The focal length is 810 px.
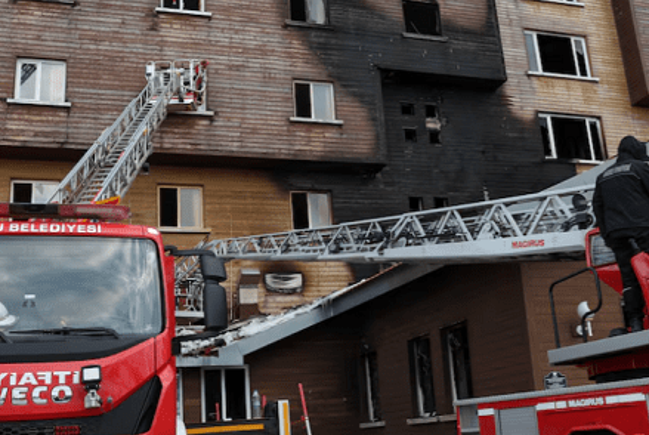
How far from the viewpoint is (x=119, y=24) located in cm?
2148

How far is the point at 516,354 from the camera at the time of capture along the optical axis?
13685 millimetres

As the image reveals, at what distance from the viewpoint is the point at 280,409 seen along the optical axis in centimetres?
894

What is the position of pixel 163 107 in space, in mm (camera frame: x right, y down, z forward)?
(-3905, -2677, 19875)

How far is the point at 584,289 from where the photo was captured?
538 inches

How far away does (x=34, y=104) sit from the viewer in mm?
20208

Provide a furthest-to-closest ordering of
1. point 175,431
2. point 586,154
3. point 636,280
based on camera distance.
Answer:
1. point 586,154
2. point 636,280
3. point 175,431

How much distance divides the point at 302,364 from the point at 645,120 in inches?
554

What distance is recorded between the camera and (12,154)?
67.2ft

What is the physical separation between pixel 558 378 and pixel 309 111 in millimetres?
15181

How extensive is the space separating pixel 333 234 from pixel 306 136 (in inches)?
226

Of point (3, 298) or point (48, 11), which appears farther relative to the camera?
point (48, 11)

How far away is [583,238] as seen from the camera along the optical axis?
1024 centimetres

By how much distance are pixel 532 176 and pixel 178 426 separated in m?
19.7

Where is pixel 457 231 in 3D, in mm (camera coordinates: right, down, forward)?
(2211, 233, 13375)

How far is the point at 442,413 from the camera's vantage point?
1623 cm

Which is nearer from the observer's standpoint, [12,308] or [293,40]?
[12,308]

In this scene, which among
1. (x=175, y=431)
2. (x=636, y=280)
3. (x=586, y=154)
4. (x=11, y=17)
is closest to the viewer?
(x=175, y=431)

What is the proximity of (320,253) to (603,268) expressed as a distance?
29.5ft

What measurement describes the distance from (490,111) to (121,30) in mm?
10978

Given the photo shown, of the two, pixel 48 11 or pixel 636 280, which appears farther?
pixel 48 11

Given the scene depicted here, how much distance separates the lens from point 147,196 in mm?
21407

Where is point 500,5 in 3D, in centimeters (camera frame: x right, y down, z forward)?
(558, -673, 2549)
